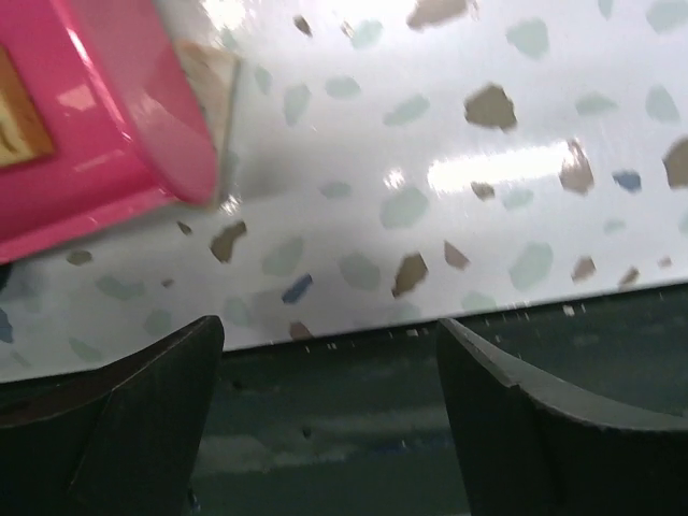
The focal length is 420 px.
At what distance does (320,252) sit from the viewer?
0.166 metres

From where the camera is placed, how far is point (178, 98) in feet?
0.400

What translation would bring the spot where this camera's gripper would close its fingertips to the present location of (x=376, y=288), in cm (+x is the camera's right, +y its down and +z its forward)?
(1.9, -1.3, 2.4)

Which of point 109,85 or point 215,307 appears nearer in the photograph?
point 109,85

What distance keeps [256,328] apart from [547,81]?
0.146 metres

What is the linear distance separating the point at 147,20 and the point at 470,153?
111 mm

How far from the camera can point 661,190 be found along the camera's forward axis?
0.159 m

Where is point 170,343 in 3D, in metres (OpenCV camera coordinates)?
(-0.049, 0.022, 0.114)

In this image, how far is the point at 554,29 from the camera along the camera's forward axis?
13.9cm

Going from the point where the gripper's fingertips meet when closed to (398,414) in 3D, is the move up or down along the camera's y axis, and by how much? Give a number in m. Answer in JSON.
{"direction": "down", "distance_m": 0.045}

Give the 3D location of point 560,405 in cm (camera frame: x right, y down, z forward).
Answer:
(3.8, 2.6, 7.5)

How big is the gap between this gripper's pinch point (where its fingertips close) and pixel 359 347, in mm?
36

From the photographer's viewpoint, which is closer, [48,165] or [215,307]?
[48,165]

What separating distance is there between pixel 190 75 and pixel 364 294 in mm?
101

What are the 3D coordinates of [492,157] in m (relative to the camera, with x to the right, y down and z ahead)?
(0.052, -0.038, 0.154)

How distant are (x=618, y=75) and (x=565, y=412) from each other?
0.130m

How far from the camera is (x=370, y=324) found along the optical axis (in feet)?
0.585

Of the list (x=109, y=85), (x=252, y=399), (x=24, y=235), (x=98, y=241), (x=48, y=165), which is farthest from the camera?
(x=252, y=399)

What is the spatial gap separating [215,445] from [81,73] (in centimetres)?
16.1

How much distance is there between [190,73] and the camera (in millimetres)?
132

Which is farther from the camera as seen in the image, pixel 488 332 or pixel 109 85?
pixel 488 332

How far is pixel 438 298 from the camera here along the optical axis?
0.572 ft

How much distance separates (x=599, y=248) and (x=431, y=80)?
0.095m

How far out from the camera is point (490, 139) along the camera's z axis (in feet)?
0.498

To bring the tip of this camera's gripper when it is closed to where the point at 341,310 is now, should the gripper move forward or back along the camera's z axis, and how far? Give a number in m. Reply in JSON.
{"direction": "forward", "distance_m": 0.028}

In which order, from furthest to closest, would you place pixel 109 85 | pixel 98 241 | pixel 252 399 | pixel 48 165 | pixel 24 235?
pixel 252 399 → pixel 98 241 → pixel 48 165 → pixel 24 235 → pixel 109 85

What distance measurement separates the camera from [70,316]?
17.5cm
